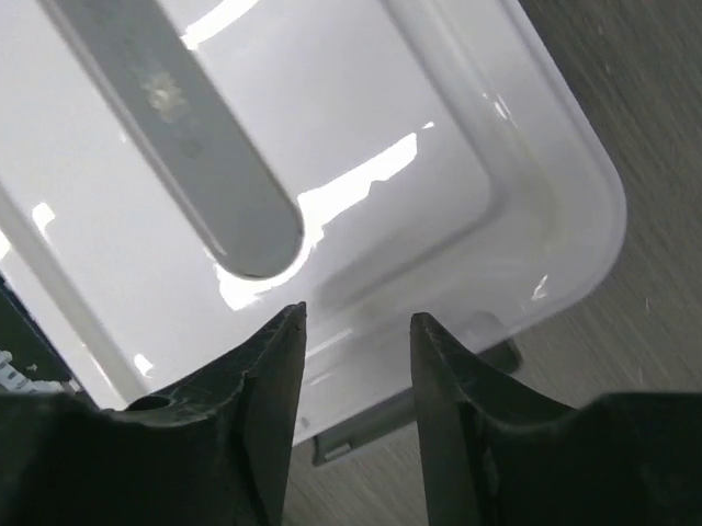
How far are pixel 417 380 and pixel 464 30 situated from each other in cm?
10.4

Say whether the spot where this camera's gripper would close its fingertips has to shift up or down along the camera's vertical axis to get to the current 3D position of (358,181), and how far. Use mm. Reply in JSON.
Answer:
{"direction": "up", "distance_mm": 44}

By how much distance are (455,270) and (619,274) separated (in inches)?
7.38

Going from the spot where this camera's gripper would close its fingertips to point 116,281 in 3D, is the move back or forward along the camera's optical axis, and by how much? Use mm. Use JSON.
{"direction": "forward", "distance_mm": 33}

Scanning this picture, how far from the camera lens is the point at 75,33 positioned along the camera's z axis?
164 mm

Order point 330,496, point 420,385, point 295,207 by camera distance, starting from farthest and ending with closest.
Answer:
point 330,496 > point 295,207 > point 420,385

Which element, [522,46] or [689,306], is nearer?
[522,46]

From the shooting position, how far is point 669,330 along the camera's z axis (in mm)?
289

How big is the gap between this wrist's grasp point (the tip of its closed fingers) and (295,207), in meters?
0.043

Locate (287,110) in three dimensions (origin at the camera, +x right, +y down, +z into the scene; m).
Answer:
(-0.020, -0.050, 0.155)

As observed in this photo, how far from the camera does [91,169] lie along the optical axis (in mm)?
174

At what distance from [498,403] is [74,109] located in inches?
6.80

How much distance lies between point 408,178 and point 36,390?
15.82 inches

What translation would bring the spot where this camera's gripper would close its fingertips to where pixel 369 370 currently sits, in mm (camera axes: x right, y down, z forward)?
(5, 21, 19)

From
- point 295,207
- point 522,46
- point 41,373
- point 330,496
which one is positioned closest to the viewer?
point 522,46

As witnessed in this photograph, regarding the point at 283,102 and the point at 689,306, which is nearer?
the point at 283,102

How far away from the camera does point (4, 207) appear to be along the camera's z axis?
0.186 meters

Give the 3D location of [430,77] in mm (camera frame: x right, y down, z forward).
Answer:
(25, -57, 145)

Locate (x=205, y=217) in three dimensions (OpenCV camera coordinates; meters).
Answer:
(-0.051, -0.016, 0.168)

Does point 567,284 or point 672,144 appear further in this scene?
point 672,144

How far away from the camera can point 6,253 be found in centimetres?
19.0

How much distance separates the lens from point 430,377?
9.7 cm

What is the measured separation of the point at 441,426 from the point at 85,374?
166 millimetres

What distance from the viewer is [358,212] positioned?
15.7 cm

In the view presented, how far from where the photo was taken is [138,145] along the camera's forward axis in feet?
0.550

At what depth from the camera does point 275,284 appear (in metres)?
0.169

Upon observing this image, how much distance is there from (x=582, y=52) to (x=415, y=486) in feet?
1.024
